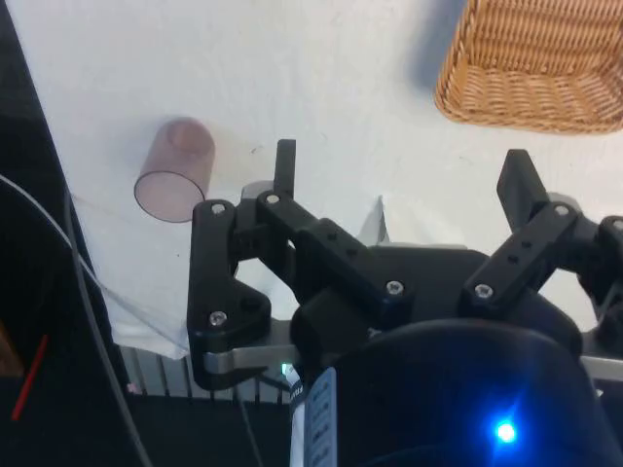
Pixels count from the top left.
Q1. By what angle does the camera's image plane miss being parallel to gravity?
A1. about 44 degrees

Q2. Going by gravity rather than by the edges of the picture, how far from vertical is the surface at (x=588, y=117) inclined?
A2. about 0 degrees

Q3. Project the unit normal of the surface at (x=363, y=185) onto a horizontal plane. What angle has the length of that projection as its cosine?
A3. about 90 degrees

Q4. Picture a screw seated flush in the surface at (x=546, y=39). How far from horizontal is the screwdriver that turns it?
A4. about 87 degrees

